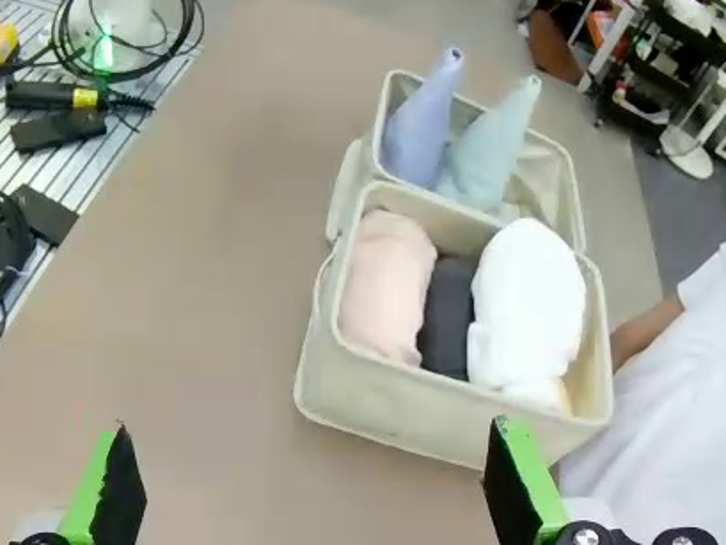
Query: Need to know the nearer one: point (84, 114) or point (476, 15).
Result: point (84, 114)
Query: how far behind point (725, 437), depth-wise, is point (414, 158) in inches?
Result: 6.4
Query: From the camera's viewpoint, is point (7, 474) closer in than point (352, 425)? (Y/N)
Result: Y
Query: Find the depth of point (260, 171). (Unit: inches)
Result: 28.3
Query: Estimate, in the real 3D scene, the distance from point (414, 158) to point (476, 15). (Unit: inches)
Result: 104.9
